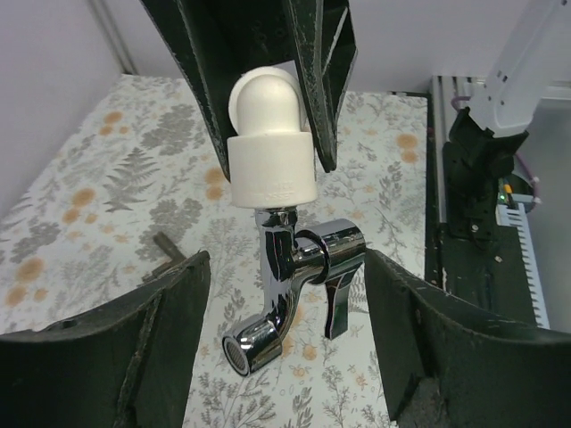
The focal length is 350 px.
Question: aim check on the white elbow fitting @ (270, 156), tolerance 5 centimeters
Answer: yes

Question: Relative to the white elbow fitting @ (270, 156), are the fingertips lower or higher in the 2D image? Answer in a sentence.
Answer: The fingertips are lower in the 2D image.

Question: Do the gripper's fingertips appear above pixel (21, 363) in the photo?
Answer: Yes.

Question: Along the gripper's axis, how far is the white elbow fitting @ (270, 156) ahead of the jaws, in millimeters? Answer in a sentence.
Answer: Only counting the approach direction, the white elbow fitting @ (270, 156) is forward of the fingertip plane by 24 millimeters.

